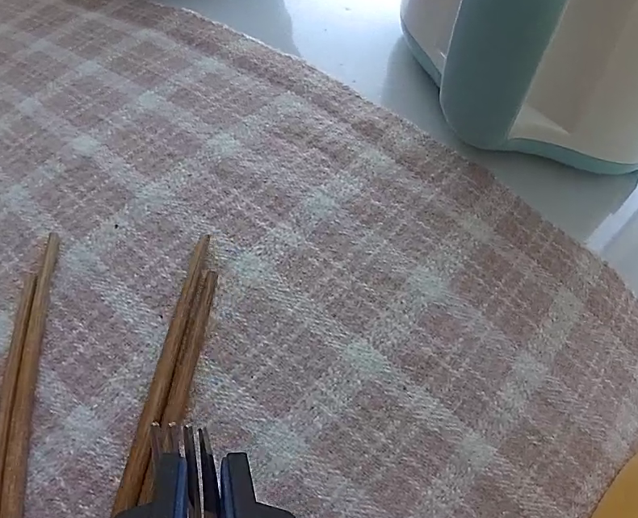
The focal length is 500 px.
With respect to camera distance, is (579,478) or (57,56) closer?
(579,478)

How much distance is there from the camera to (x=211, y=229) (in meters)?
0.178

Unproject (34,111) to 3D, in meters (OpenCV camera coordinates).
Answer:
(-0.132, -0.077, 0.206)

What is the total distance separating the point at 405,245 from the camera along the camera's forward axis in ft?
0.608

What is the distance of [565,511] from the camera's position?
0.459 feet

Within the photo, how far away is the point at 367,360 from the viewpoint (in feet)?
0.521

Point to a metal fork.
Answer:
[198,460]

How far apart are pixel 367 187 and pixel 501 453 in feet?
0.364

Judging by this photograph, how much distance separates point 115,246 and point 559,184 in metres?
0.203

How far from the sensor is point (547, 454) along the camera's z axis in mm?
150

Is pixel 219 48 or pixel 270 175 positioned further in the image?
pixel 219 48

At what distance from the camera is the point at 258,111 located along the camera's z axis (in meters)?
0.216

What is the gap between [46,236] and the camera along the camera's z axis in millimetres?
168

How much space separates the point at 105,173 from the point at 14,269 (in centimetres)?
5.4

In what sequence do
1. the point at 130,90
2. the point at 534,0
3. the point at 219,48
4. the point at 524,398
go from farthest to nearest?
the point at 219,48, the point at 130,90, the point at 524,398, the point at 534,0

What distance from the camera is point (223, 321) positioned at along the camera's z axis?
0.159 metres

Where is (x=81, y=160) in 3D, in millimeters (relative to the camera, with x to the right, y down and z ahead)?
(-97, -45, 190)

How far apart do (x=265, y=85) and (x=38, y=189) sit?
0.114 metres
